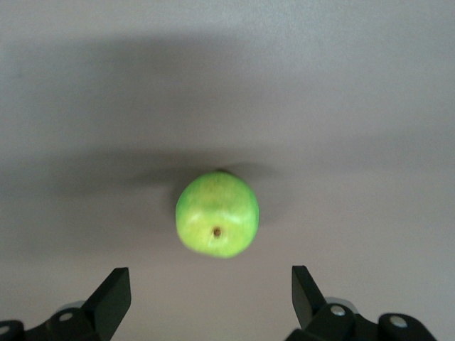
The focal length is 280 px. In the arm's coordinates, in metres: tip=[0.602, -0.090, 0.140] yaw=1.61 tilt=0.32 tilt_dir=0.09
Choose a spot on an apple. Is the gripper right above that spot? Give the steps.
Apple: at (217, 209)
Spot straight below the gripper: (214, 200)
Error right in the picture ≈ 0.003 m
Error up in the picture ≈ -0.007 m
Picture right, in the arm's axes = (cos(yaw), sin(yaw)) = (cos(1.61), sin(1.61)) = (-0.039, 0.999)
Picture up, in the arm's axes = (-sin(yaw), cos(yaw)) = (-0.999, -0.039)
Move = error right * picture right + error up * picture up = 0.003 * (-0.039, 0.999) + (-0.007) * (-0.999, -0.039) = (0.007, 0.003) m
New position = tip + move = (0.602, -0.090) + (0.007, 0.003) = (0.609, -0.087) m
Length of the move = sqrt(0.007^2 + 0.003^2) = 0.008 m
Lined up (within 0.02 m)? 0.008 < 0.02, so yes
